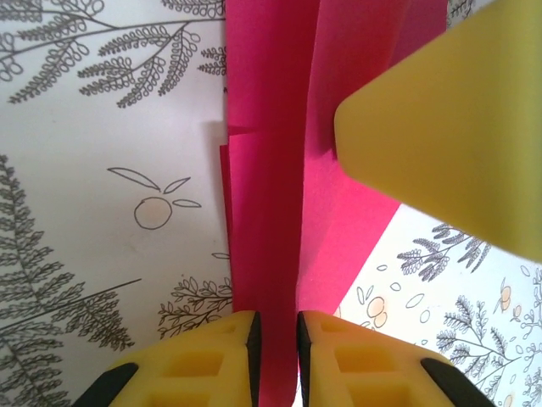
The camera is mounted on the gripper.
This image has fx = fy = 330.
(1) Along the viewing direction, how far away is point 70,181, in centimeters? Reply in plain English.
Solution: Roughly 7.0 cm from the viewpoint.
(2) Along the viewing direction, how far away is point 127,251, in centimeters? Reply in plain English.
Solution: Roughly 7.7 cm from the viewpoint.
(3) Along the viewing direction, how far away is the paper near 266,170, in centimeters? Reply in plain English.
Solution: Roughly 9.2 cm from the viewpoint.
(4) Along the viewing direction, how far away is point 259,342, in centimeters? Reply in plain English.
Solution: Roughly 8.6 cm from the viewpoint.
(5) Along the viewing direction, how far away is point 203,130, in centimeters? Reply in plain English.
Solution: Roughly 8.3 cm from the viewpoint.
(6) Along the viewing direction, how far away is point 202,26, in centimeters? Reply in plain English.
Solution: Roughly 8.0 cm from the viewpoint.
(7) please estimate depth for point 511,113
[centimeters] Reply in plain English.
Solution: Around 4.1 cm.
